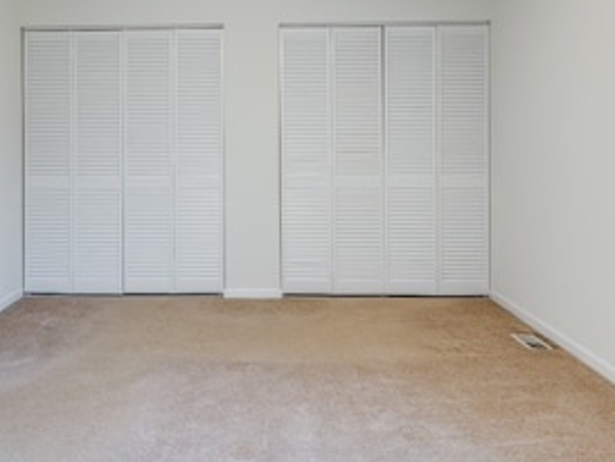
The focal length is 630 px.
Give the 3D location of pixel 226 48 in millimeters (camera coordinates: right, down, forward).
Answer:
(-593, -1325, 4399)

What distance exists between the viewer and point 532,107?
3.99 metres

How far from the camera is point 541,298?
13.3ft

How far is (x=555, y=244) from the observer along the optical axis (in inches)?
150

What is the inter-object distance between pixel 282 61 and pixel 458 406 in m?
2.59

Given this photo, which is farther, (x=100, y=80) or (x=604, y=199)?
(x=100, y=80)

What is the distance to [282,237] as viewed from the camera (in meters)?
4.66

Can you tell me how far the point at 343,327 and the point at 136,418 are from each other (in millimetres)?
1638

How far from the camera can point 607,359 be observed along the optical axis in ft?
11.0

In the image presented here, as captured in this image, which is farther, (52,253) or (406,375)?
(52,253)

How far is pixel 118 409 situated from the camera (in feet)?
9.12

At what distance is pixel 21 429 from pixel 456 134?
11.2 ft

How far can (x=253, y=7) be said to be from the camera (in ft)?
14.3

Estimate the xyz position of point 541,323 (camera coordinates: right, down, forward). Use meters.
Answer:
(1.32, 0.49, 4.04)

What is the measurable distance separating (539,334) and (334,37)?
7.58 ft

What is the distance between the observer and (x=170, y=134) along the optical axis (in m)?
4.46

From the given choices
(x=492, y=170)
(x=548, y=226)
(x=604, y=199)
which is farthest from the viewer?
(x=492, y=170)

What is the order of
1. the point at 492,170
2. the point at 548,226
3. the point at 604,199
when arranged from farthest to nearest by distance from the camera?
the point at 492,170 > the point at 548,226 > the point at 604,199

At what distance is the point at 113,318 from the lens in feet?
13.3

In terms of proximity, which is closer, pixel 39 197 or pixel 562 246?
pixel 562 246

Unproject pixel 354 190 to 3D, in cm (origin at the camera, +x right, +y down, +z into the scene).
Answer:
(31, -32, 466)

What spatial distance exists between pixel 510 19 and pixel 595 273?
5.92 ft

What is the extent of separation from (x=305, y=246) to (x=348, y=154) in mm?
734
